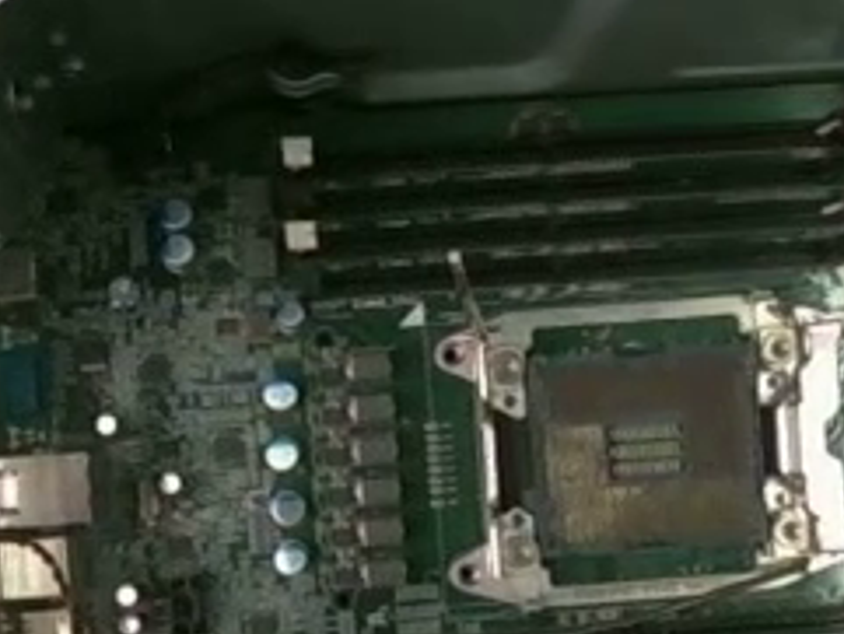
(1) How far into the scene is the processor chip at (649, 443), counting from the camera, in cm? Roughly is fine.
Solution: I'd estimate 35 centimeters.
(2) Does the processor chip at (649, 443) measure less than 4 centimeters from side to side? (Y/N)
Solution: N
